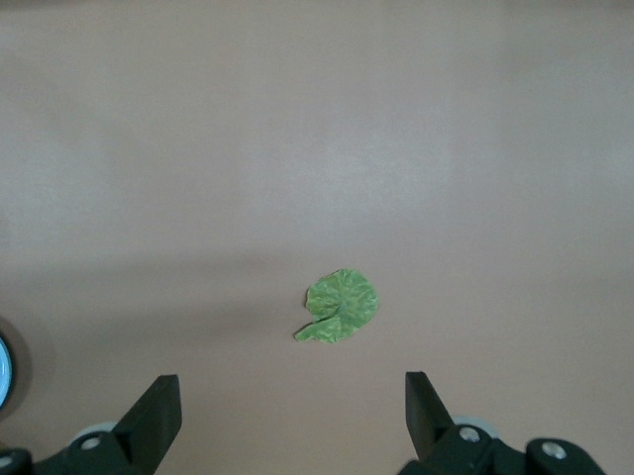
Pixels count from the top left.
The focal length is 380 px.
1. Report the longest visible dimension of the leaf. A rough figure will do. Tell me briefly.
The estimate for the length of the leaf is 6 inches.
2. Could you estimate how far the leaf is from the camera? A rough figure will do. Tell me briefly.
The leaf sits 24 inches from the camera.
3. Ignore everything else; how wide is the leaf? A rough figure will do. Tell me briefly.
In reality, the leaf is 4 inches wide.
